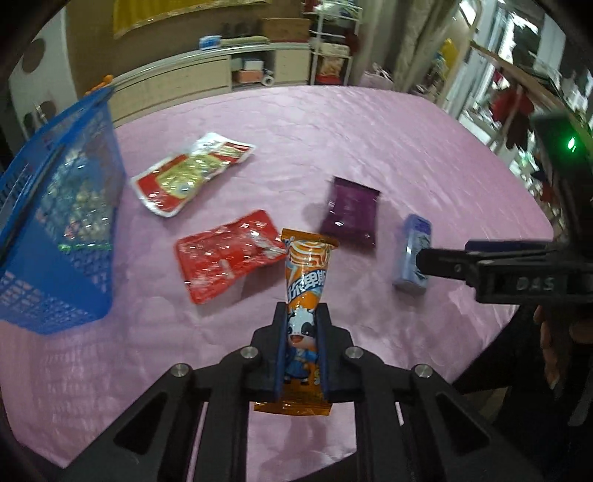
Camera distance of the orange snack pack located at <305, 282> in inches?
=> 4.6 in
How far back from the lens is the spot at <146, 102> in inches?
=> 35.4 in
Please report the distance between the lens and the spot at <217, 178>. (Unit: inches)
=> 8.8 in
I want to know how far the pink bedspread located at <370, 148> is from the camera. (Unit: inches)
=> 11.2 in
